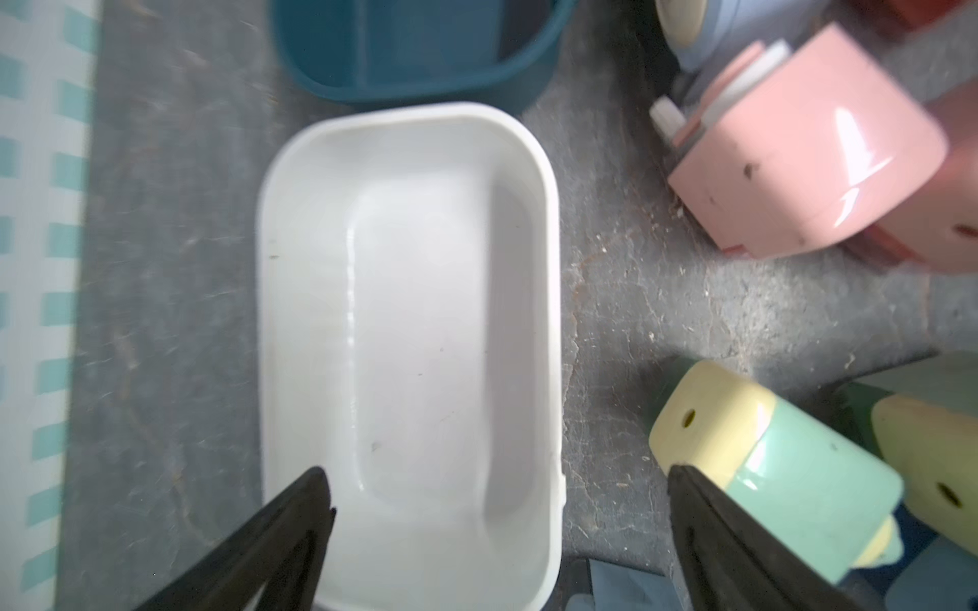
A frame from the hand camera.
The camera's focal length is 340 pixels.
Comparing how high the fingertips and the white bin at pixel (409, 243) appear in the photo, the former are lower.
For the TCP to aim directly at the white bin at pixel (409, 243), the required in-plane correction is 0.058 m left and 0.012 m up.
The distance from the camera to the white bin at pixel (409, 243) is 0.237 m.
